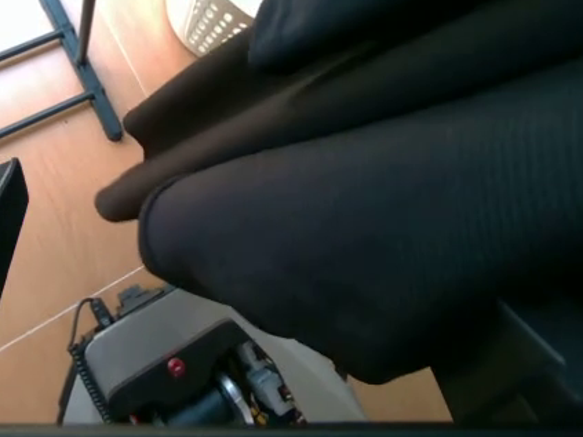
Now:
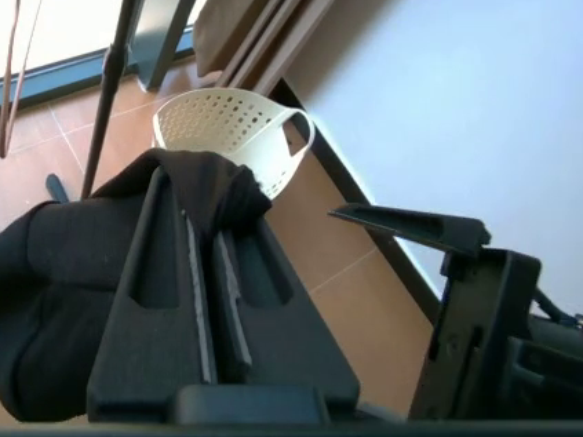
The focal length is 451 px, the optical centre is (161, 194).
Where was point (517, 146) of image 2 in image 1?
out of view
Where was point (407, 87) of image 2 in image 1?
out of view
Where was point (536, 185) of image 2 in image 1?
out of view
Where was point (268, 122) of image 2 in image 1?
out of view
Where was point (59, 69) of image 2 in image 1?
out of view
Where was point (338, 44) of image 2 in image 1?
out of view
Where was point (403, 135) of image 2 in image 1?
out of view
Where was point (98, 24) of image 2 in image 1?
out of view
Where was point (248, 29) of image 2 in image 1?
out of view
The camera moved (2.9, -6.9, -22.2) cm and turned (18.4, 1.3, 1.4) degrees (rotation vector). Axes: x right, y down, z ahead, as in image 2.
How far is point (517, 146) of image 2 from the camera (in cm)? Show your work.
Same point in image 1: out of view, so can't triangulate
Depth by eye ≈ 110.5 cm
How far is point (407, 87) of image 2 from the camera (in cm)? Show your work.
Same point in image 1: out of view, so can't triangulate
Depth by eye ≈ 130.0 cm
